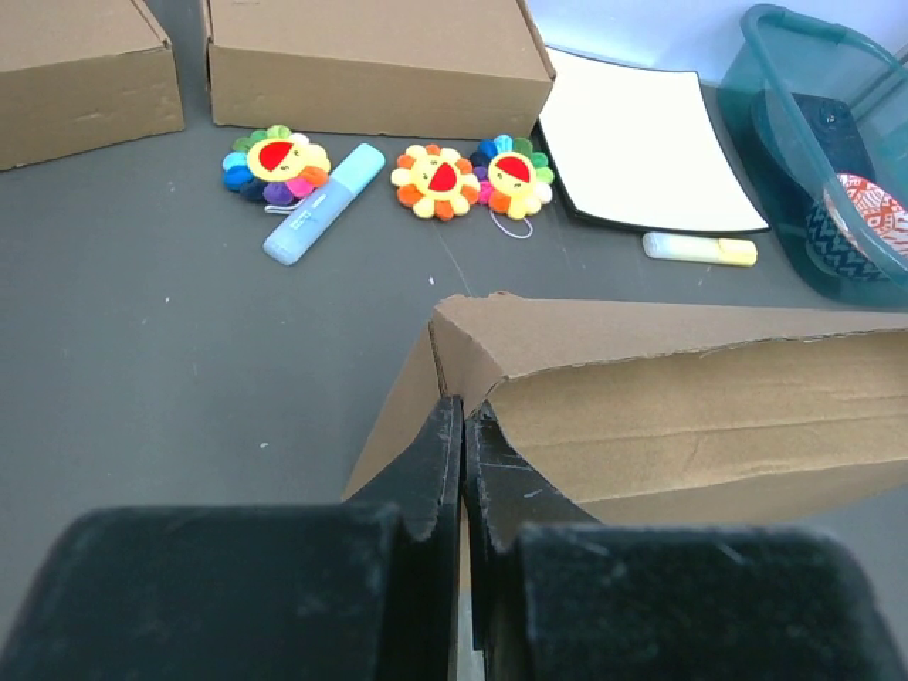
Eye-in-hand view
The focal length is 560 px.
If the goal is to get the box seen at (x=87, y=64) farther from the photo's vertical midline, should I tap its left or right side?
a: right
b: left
a
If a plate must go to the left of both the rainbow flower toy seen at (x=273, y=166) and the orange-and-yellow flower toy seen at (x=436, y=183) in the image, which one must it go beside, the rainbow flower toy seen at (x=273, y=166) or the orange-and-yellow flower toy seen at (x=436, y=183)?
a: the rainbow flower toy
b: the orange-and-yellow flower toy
a
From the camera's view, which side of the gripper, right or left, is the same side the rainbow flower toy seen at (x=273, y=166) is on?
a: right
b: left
b
